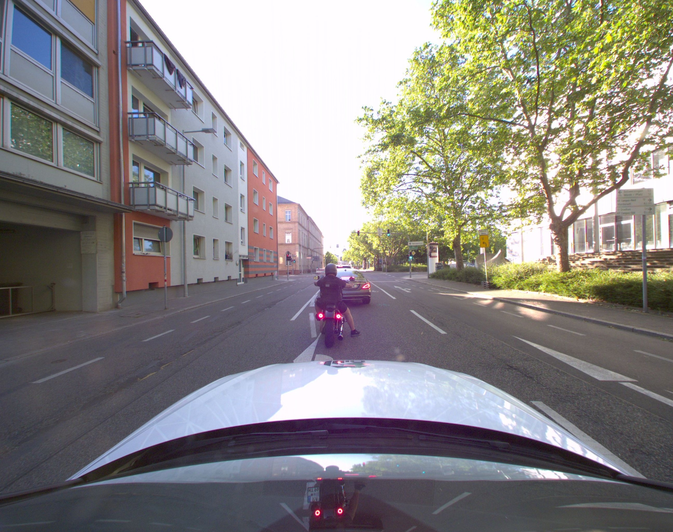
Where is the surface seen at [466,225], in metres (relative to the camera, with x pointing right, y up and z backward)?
(10.91, 3.35, -21.84)

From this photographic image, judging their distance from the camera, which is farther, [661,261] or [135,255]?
[661,261]

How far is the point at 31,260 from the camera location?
9088 millimetres

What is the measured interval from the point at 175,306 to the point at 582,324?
1355cm

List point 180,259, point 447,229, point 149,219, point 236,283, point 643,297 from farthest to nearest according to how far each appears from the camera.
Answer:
point 236,283 → point 447,229 → point 180,259 → point 149,219 → point 643,297

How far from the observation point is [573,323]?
21.7 ft

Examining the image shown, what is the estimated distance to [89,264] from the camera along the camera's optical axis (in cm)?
889

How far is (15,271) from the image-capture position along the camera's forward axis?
909 cm

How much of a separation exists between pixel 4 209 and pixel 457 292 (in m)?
17.8

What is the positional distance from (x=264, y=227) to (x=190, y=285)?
14.0 meters

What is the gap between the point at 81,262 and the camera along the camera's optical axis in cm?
909

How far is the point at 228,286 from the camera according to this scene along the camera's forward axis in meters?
18.6

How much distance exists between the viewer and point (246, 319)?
767cm

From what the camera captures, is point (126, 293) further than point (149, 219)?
No

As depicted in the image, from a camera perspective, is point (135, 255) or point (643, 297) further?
point (135, 255)

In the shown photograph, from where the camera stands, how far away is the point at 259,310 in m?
9.33

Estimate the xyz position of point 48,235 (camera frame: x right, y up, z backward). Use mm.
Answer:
(-10556, 1019, -9090)

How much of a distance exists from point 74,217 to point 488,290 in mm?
18413

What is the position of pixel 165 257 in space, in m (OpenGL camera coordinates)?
(-8.35, 0.31, -11.95)

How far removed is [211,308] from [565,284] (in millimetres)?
14271

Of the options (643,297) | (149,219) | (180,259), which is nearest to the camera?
(643,297)

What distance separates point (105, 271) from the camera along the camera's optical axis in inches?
360

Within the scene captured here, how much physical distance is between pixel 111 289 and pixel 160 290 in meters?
2.57
